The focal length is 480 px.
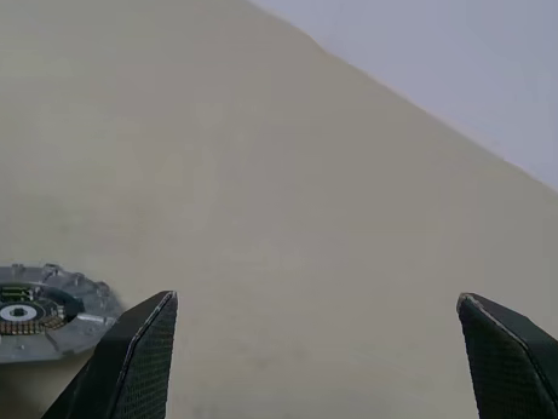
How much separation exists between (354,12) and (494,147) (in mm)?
217

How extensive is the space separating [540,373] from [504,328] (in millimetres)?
12

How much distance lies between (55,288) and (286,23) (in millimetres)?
518

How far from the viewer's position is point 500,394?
83 mm

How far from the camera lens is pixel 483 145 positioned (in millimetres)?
537

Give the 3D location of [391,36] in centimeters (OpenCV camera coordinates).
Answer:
(12.5, -19.2, 54.8)

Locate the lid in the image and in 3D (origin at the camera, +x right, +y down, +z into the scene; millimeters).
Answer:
(5, 308), at (-103, 37, 175)

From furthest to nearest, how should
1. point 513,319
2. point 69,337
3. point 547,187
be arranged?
point 547,187, point 69,337, point 513,319

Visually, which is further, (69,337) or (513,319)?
(69,337)

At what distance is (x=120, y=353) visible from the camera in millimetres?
74

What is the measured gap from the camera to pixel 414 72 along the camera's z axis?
0.55 metres

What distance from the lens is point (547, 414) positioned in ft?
0.23

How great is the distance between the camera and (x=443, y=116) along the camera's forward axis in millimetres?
543

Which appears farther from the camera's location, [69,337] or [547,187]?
[547,187]

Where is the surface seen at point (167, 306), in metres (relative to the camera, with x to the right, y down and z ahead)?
(-0.023, 0.020, 0.097)

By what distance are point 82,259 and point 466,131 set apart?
0.44m

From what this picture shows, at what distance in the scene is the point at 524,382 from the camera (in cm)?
7.5

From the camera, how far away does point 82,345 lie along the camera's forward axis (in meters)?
0.18
